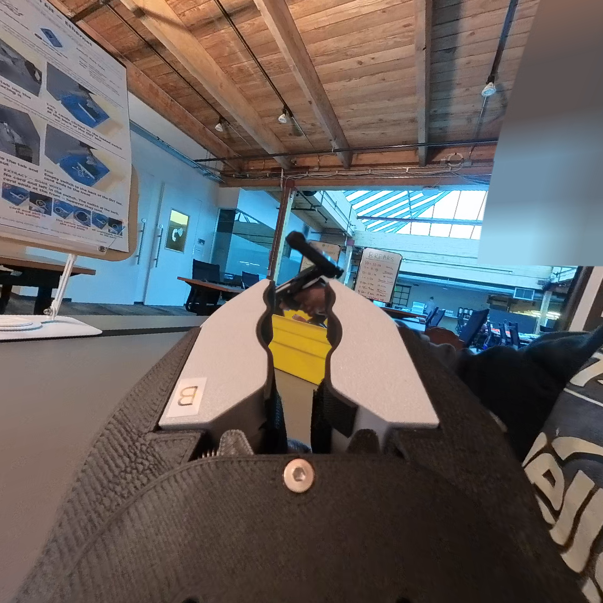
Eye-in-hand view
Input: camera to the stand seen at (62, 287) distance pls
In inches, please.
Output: The camera is 19.2 inches from the stand seen at (62, 287).
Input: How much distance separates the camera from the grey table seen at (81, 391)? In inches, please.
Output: The camera is 10.9 inches from the grey table seen at (81, 391).
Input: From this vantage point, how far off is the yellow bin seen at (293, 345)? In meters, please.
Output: Depth: 0.458 meters.
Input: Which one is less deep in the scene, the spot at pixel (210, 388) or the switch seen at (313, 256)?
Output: That's the spot at pixel (210, 388).
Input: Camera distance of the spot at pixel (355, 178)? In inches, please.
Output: About 178.7 inches.
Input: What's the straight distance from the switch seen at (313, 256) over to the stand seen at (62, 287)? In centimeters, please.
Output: My estimate is 48.8 centimeters.
